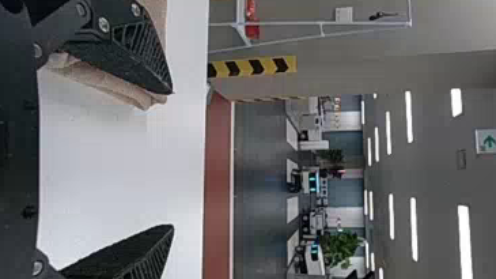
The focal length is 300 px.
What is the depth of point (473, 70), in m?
2.27
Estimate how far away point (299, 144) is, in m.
9.16
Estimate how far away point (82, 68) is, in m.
0.28
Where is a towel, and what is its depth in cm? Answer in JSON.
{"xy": [64, 64], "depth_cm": 25.0}
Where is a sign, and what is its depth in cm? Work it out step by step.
Location: (489, 146)
Opposite edges: (490, 129), (490, 153)
Span in pixels = 153 - 129 = 24 px
Physical span ≈ 21.9 cm
Distance from the camera = focal length × physical span / span in pixels = 300 × 21.9 / 24 = 273.8 cm
